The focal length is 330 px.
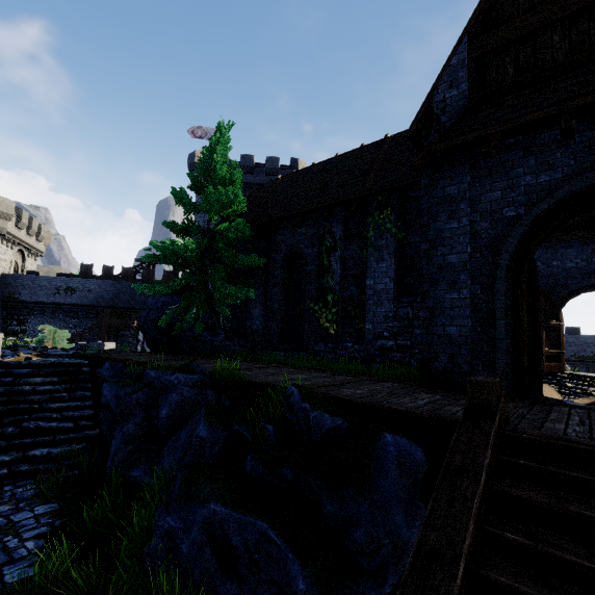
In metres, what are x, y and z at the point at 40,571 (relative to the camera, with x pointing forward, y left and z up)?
(3.93, 3.14, -3.33)

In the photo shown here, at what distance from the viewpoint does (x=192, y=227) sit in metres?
13.3

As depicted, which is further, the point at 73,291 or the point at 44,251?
the point at 44,251

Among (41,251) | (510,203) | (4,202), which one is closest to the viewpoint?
(510,203)

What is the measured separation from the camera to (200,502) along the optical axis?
364 centimetres

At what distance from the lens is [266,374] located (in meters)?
7.83

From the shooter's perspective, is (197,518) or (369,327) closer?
(197,518)

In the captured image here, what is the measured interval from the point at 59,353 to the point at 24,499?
693 cm

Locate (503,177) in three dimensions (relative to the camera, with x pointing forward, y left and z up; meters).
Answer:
(6.66, -4.01, 2.35)

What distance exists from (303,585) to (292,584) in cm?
11

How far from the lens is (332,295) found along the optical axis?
12.2 meters

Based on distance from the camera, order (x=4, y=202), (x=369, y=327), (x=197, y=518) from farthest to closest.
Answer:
(x=4, y=202)
(x=369, y=327)
(x=197, y=518)

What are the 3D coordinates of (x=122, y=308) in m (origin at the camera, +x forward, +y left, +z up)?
(32.55, 17.56, -1.08)

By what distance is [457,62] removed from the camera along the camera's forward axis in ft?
24.5

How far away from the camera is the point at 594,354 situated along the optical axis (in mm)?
34422

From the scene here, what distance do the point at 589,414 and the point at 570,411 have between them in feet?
0.72

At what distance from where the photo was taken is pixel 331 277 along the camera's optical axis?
1238cm

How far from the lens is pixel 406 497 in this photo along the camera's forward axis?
3.65 m

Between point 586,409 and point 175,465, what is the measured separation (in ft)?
21.6

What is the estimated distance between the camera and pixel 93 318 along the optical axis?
32.3 meters

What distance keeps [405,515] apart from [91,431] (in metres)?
7.31

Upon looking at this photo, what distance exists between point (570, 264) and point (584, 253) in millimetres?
643

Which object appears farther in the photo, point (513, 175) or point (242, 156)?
point (242, 156)
